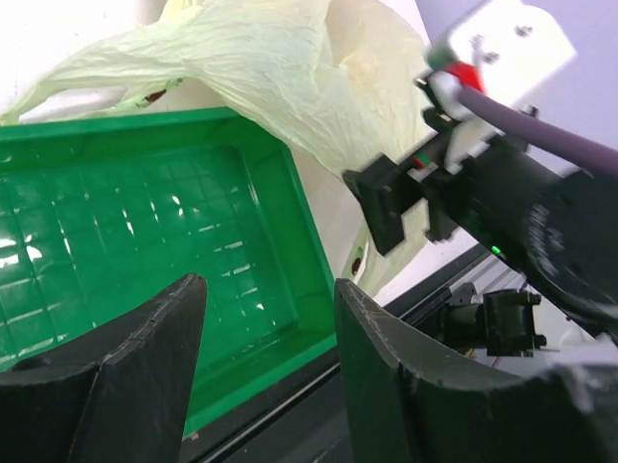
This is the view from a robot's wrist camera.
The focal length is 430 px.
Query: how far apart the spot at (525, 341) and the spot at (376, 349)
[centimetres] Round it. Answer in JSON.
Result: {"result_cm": 51}
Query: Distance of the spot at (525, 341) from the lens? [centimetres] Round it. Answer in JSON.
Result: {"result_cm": 52}
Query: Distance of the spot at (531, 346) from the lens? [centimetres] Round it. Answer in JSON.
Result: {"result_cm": 51}
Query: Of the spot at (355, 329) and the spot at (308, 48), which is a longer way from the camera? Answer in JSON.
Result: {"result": "spot at (308, 48)"}
